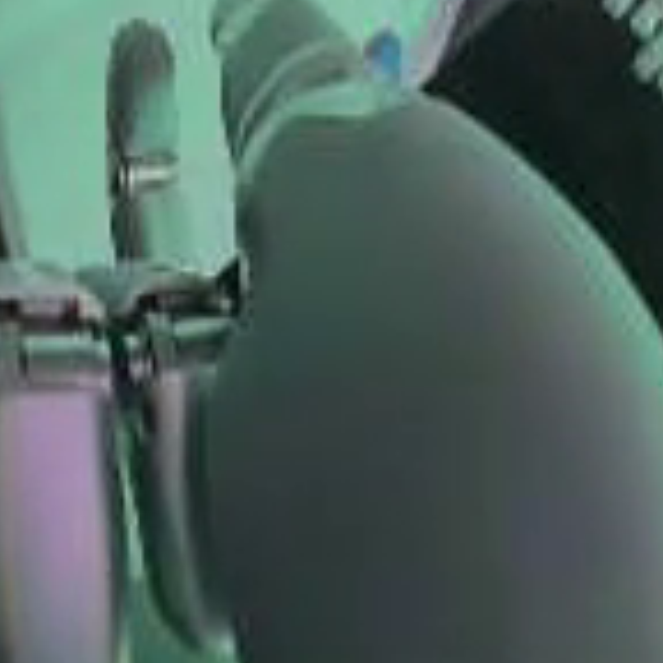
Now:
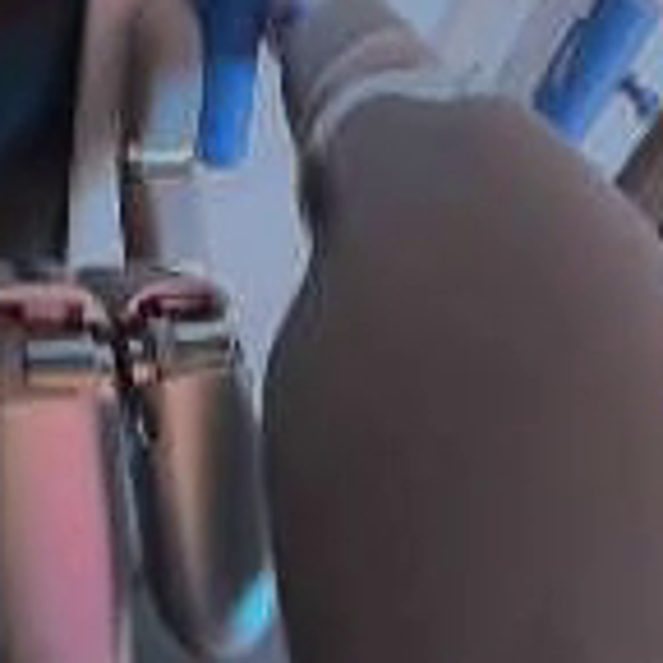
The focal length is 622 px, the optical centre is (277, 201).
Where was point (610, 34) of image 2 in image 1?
out of view
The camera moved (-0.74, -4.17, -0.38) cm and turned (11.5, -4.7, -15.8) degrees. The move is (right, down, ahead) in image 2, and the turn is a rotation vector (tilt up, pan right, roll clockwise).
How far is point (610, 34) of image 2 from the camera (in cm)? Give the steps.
Match in image 1: out of view, so can't triangulate
Estimated depth ≈ 17.9 cm
